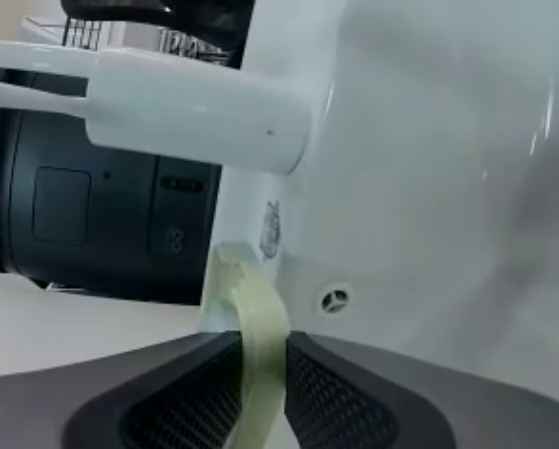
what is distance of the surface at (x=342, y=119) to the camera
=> From the viewpoint of this photo, the surface at (x=342, y=119) is 13.4 cm away.
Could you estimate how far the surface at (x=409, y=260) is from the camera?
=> Seen from the camera, the surface at (x=409, y=260) lies at a depth of 16.3 cm.
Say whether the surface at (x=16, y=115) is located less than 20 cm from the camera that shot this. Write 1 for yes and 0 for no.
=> 0
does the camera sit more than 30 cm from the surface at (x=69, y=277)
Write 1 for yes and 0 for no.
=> 1
